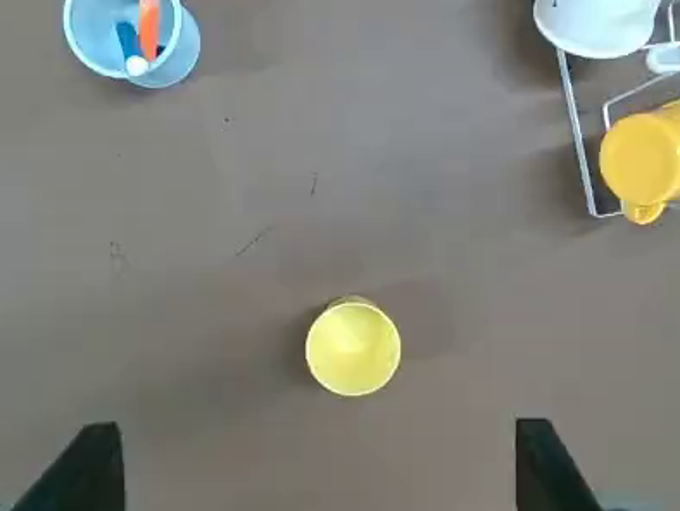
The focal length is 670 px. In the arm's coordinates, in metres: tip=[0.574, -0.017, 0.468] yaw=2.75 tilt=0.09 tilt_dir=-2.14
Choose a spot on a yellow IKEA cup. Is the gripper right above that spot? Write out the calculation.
Yellow IKEA cup: pixel (672, 152)
Going straight down, the gripper lands at: (346, 234)
Gap right in the picture ≈ 0.223 m
Gap up in the picture ≈ 0.070 m
Picture right, in the arm's axes = (cos(yaw), sin(yaw)) = (cos(2.75), sin(2.75)) = (-0.924, 0.382)
Picture up, in the arm's axes = (-sin(yaw), cos(yaw)) = (-0.382, -0.924)
Move = gap right · picture right + gap up · picture up = 0.223 · (-0.924, 0.382) + 0.070 · (-0.382, -0.924) = (-0.233, 0.021) m
New position = tip + move = (0.574, -0.017) + (-0.233, 0.021) = (0.341, 0.004) m
Distance to move = √((-0.233)² + 0.021²) = 0.234 m
Lined up (within 0.02 m)? 0.234 ≥ 0.02, so no
